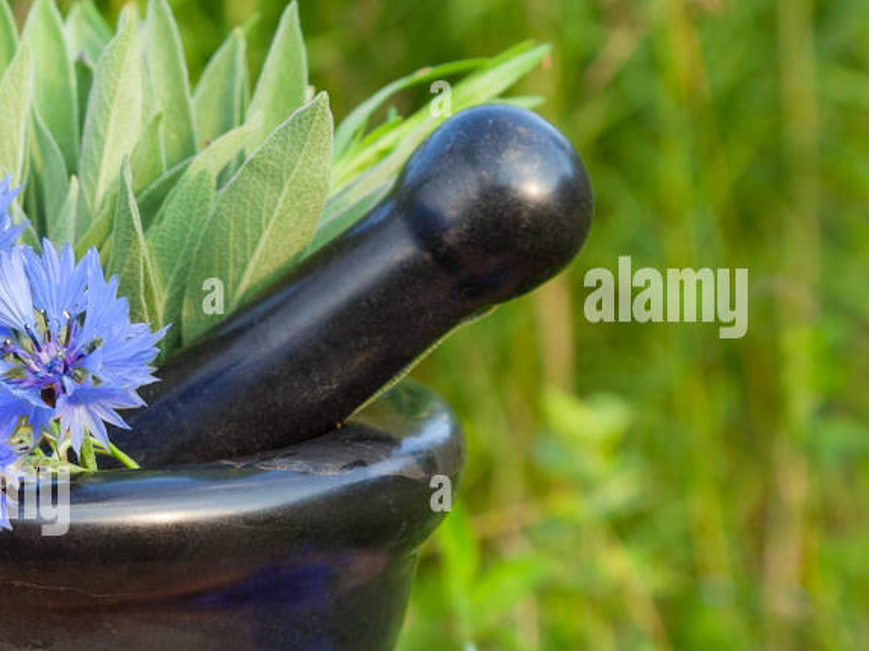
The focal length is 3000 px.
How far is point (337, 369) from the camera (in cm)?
49.8
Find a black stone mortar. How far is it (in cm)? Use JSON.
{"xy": [117, 597], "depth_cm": 46.9}
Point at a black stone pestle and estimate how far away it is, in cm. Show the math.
Position in the image: (375, 293)
Endpoints: (143, 463), (572, 147)
Span in the image = √((572 - 143)² + (463 - 147)²) = 533 px
Real span ≈ 8.8 cm
Distance from the camera = focal length × real span / span in the image = 3000 × 8.8 / 533 = 49.5 cm
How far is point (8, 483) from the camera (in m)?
0.462
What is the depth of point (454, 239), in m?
0.487
